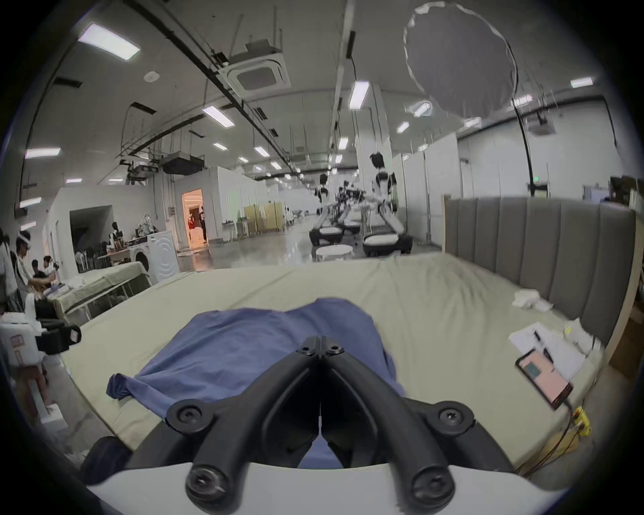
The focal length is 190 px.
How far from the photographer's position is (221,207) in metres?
6.436

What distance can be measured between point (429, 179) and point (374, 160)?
1.181 m

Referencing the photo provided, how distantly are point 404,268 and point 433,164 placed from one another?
8.896 feet

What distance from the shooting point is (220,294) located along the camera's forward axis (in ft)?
2.597

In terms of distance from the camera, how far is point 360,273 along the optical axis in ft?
2.969

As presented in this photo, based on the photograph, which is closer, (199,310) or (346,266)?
(199,310)

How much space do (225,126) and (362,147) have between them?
13.538 feet

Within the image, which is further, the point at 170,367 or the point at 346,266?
the point at 346,266

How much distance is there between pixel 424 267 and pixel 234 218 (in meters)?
7.868

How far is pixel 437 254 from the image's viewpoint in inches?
41.45

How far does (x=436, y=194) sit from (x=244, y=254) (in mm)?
4179

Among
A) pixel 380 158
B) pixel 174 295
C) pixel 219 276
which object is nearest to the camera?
pixel 174 295

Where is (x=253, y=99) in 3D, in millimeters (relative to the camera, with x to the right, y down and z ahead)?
(-2381, -5511, 4827)

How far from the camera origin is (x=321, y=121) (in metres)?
6.862

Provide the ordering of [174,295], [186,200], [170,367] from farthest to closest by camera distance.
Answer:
[186,200] → [174,295] → [170,367]

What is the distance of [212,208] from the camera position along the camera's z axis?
6443 mm

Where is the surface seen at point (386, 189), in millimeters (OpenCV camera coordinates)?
(852, -908, 2341)

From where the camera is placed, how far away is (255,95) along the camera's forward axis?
4605 mm

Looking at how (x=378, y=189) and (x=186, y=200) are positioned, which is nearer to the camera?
(x=378, y=189)

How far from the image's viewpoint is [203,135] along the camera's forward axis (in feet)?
21.459

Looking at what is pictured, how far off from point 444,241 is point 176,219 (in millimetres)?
8862

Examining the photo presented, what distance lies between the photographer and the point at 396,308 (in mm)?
552

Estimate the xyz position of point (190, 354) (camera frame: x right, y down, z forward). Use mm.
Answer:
(-345, 254, 380)
